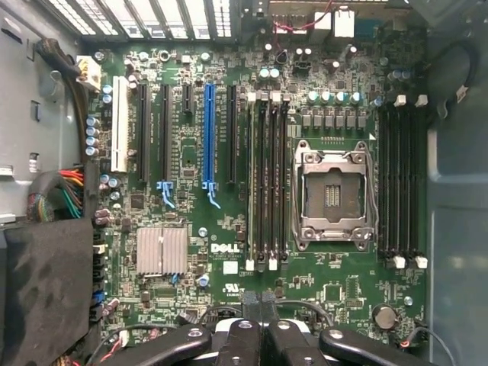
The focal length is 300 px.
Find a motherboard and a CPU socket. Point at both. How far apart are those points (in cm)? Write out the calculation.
Motherboard: at (248, 158), depth: about 28.3 cm
CPU socket: at (332, 197), depth: about 28.3 cm
Difference across the image: about 8.8 cm
Depth difference = 28.3 - 28.3 = 0.0 cm
Straight-line distance = sqrt(difference across the image^2 + depth difference^2) = sqrt(8.8^2 + 0.0^2) = 8.8 cm
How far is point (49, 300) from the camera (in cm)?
20.0
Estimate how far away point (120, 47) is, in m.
0.285
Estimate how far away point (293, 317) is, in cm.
28.2
